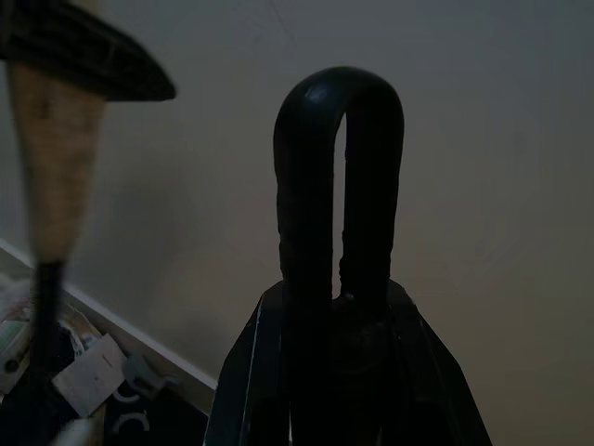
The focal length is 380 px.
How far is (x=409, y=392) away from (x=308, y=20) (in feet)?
1.06

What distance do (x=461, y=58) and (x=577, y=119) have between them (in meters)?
0.09

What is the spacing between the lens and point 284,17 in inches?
12.86

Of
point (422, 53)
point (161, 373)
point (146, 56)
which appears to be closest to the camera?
point (146, 56)

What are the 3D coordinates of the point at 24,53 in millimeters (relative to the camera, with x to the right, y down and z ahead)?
(-87, -52, 119)

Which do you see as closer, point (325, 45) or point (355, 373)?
point (355, 373)

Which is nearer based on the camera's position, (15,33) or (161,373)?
(15,33)

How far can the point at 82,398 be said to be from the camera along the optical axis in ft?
1.87

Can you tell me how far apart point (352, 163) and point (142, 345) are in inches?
25.94

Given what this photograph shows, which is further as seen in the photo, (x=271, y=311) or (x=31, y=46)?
(x=31, y=46)

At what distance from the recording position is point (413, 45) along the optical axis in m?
0.29

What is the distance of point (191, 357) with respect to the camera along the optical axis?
59.5cm

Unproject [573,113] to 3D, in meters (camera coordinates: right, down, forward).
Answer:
(0.197, -0.074, 0.268)

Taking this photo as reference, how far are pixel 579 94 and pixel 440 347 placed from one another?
10.94 inches

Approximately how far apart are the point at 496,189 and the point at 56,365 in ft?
2.26

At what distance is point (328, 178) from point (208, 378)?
1.989 feet

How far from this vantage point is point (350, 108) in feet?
0.22

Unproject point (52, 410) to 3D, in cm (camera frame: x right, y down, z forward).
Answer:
(-36.5, 28.6, 55.5)

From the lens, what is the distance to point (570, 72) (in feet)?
0.85

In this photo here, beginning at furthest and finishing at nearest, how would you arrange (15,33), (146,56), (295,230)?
(146,56)
(15,33)
(295,230)

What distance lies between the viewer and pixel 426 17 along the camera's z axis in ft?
0.92

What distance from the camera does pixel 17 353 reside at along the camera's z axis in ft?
1.95

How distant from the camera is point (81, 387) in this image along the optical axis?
0.57 m
